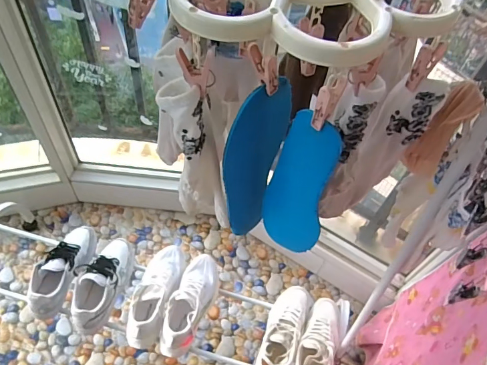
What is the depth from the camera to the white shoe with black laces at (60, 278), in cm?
112.1
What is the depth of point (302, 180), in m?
0.487
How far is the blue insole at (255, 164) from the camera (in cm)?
49.7
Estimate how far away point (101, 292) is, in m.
1.062
